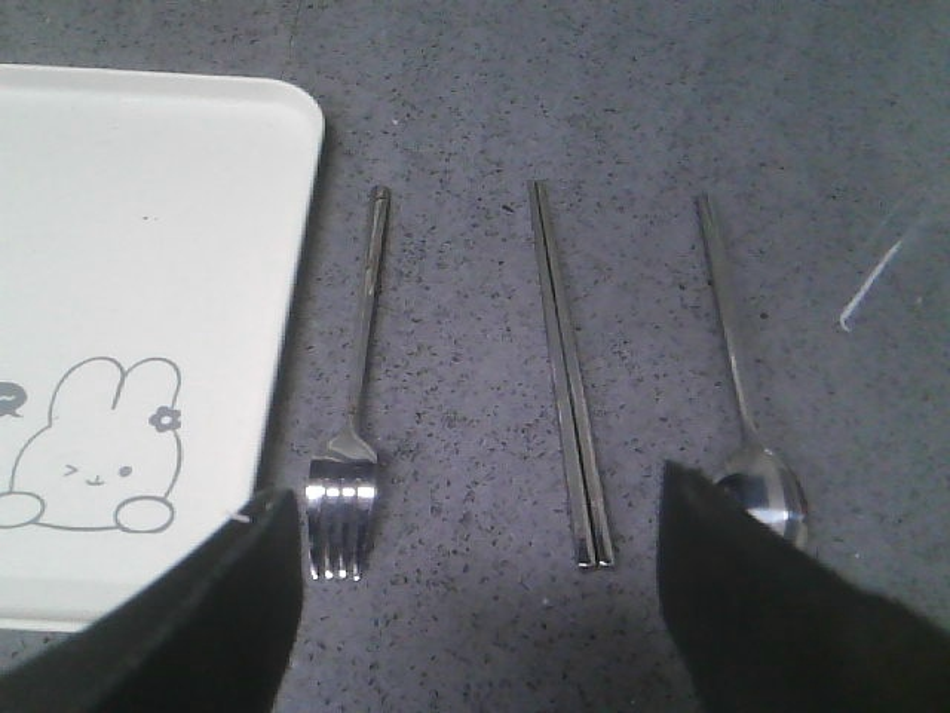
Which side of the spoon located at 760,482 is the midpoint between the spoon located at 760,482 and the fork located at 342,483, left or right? left
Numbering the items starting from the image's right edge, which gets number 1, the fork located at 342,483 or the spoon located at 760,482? the spoon
